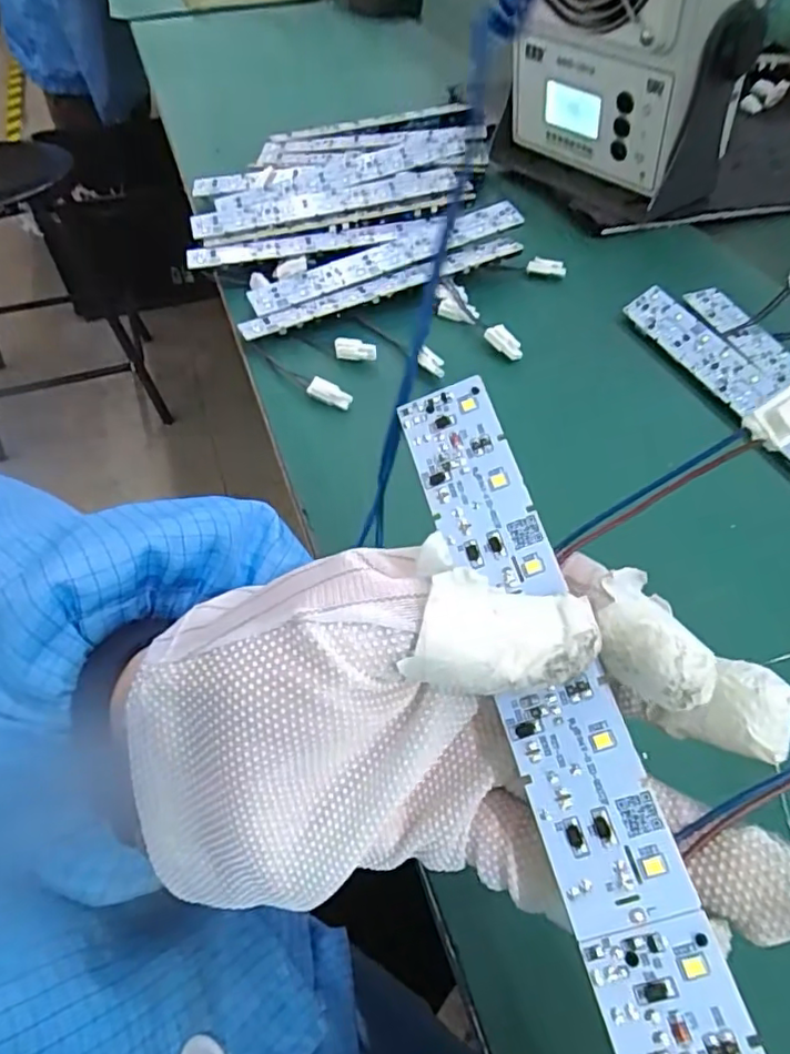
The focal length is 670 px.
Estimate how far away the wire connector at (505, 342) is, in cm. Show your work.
Endpoints: (487, 327), (520, 360)
Physical span ≈ 2.8 cm
Apparent span = √((520 - 487)² + (360 - 327)²) = 47 px
Depth = focal length × physical span / apparent span = 670 × 2.8 / 47 = 39.9 cm
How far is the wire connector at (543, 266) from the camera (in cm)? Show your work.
Endpoints: (526, 265), (566, 270)
Physical span ≈ 2.8 cm
Apparent span = √((566 - 526)² + (270 - 265)²) = 40 px
Depth = focal length × physical span / apparent span = 670 × 2.8 / 40 = 46.9 cm
